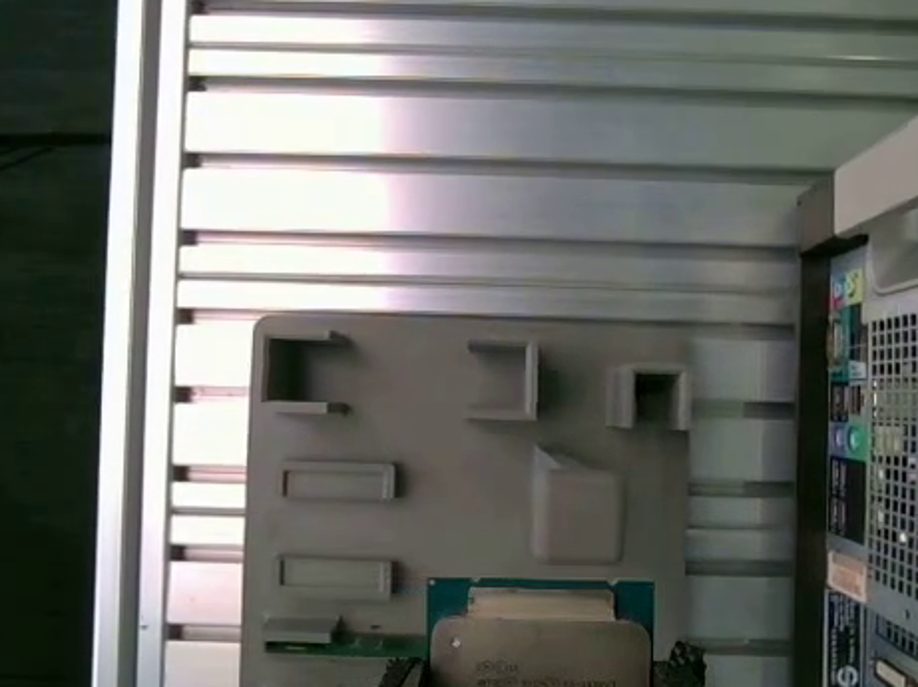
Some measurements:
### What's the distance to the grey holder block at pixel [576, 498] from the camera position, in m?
Close to 0.250m.

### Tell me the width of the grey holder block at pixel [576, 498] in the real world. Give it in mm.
Best guess: 28mm.

